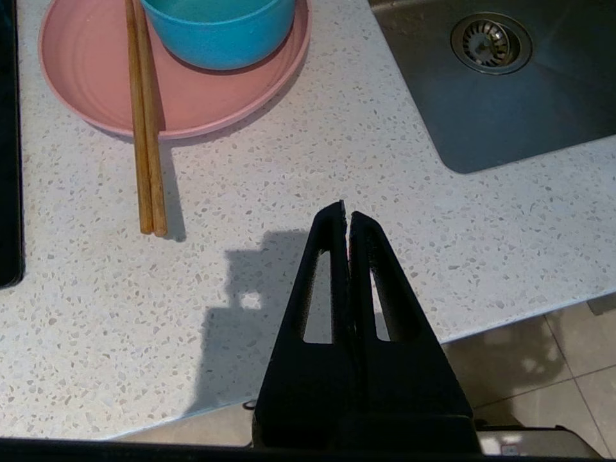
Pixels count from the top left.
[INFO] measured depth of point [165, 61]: 0.319 m
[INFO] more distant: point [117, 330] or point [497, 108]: point [497, 108]
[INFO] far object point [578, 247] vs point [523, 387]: point [523, 387]
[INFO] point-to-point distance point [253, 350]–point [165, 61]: 0.227 m
